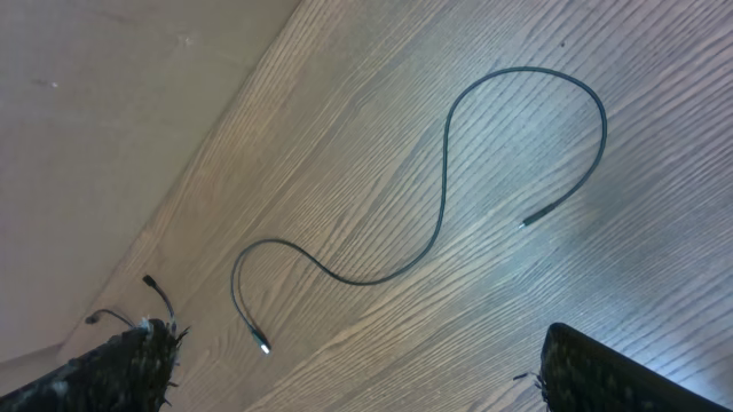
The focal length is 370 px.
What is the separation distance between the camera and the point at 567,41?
37.2 cm

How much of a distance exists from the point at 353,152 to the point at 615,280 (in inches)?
12.84

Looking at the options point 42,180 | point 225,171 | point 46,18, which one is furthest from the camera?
point 225,171

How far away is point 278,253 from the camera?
1.830ft

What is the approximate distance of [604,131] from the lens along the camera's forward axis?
363mm

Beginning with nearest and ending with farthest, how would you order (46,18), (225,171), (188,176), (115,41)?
(46,18) < (115,41) < (225,171) < (188,176)

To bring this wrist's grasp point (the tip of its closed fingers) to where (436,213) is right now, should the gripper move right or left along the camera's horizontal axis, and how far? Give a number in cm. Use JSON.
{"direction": "right", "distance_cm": 8.9}

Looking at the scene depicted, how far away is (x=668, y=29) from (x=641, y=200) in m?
0.159

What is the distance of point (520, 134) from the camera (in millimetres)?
399

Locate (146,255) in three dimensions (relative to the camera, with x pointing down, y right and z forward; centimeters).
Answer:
(9.8, -41.1, 70.0)

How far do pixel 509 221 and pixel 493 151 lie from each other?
80 mm

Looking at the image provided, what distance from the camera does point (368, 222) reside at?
488mm

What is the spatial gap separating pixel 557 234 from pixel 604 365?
0.355 meters

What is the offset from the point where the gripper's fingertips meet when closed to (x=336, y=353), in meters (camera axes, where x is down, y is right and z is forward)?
(0.177, -0.038, 0.432)

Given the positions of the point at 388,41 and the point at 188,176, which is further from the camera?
the point at 188,176

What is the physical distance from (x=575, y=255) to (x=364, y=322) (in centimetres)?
27.0

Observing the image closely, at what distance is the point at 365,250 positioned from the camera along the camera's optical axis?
0.492m

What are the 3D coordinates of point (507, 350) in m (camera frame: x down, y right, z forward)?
(0.168, 0.166, 0.423)

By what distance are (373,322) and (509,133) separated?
0.291m

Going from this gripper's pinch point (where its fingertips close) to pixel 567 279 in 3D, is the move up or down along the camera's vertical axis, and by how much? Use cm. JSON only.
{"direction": "down", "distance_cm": 4.5}

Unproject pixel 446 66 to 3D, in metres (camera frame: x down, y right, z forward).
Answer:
(-0.158, 0.096, 0.428)

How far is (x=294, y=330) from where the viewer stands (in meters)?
0.556

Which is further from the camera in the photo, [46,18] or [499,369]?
[499,369]

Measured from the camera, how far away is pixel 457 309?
44.5 centimetres

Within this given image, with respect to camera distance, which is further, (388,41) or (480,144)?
(388,41)

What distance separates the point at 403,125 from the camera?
0.456 meters

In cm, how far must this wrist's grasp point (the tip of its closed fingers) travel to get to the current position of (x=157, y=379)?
5.0
